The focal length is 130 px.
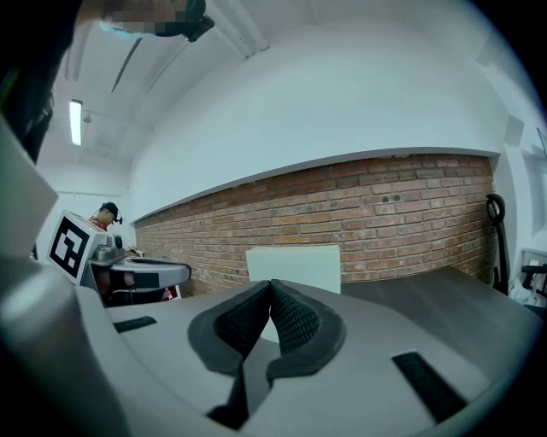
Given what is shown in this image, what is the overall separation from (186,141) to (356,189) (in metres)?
1.502

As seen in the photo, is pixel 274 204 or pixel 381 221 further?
pixel 274 204

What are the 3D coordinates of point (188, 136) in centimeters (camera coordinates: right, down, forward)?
(-83.5, -78.4, 103.4)

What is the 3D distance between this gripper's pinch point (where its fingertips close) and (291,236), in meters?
0.680

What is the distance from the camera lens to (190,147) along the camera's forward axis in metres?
1.005

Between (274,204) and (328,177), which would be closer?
(328,177)

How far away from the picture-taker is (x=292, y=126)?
2.047 feet

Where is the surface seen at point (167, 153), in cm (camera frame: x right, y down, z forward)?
(-129.7, -77.1, 123.7)

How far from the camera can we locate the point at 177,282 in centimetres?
13.4

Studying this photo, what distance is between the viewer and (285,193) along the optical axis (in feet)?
2.583

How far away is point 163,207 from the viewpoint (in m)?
1.267

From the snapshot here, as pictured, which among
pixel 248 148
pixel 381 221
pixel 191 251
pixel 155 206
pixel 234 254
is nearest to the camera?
pixel 381 221

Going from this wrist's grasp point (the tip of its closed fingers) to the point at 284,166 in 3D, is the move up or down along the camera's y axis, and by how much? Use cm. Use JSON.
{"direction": "up", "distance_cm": 31.3}

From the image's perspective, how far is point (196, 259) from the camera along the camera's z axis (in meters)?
1.156

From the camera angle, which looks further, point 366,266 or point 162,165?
point 162,165

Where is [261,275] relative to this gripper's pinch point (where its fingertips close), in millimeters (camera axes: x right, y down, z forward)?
(-24, 111, 229)

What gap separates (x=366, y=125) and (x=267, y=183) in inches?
25.65

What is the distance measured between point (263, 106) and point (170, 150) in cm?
125.1

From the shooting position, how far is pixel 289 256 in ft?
0.994

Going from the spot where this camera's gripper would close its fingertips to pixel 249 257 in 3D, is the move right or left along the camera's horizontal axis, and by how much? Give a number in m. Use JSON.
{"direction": "left", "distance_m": 0.056}

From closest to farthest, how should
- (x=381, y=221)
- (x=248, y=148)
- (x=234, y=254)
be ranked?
(x=381, y=221), (x=248, y=148), (x=234, y=254)

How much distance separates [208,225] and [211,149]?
631mm

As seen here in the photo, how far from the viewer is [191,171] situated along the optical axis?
98.1 centimetres

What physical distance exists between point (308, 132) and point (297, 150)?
11.6 cm

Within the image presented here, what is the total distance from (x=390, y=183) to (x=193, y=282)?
73.32 inches

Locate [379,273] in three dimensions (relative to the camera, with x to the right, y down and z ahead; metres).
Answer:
(0.590, 0.321, 0.560)

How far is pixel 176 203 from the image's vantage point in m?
1.155
